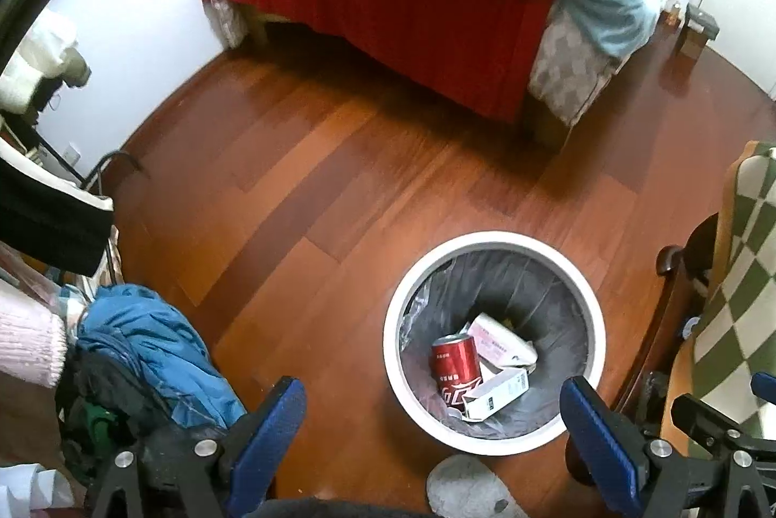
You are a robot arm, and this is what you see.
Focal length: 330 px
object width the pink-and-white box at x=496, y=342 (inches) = 2.4
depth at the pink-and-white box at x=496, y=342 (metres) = 0.500
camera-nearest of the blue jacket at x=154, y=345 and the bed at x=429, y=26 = blue jacket
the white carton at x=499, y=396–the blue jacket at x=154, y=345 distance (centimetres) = 60.5
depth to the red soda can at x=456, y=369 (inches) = 18.5
